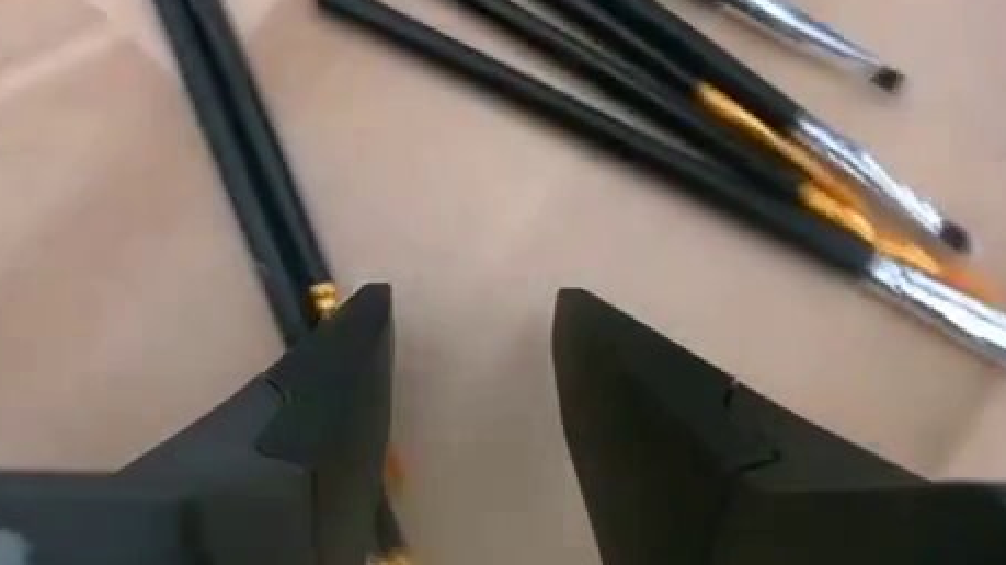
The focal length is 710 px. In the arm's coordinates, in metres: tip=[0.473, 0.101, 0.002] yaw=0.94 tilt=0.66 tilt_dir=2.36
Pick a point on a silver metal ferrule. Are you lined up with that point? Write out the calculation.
Silver metal ferrule: pixel (1004, 340)
Spot straight below the gripper: (478, 369)
Offset right in the image ≈ 0.093 m
Offset up in the image ≈ 0.006 m
Image right, in the arm's axes = (cos(yaw), sin(yaw)) = (cos(0.94), sin(0.94)) = (0.590, 0.808)
Image up, in the arm's axes = (-sin(yaw), cos(yaw)) = (-0.808, 0.590)
Move = offset right × image right + offset up × image up = 0.093 × (0.590, 0.808) + 0.006 × (-0.808, 0.590) = (0.050, 0.079) m
New position = tip + move = (0.473, 0.101) + (0.050, 0.079) = (0.523, 0.180) m
Length of the move = √(0.050² + 0.079²) = 0.093 m
Lined up (within 0.02 m)? 0.093 ≥ 0.02, so no
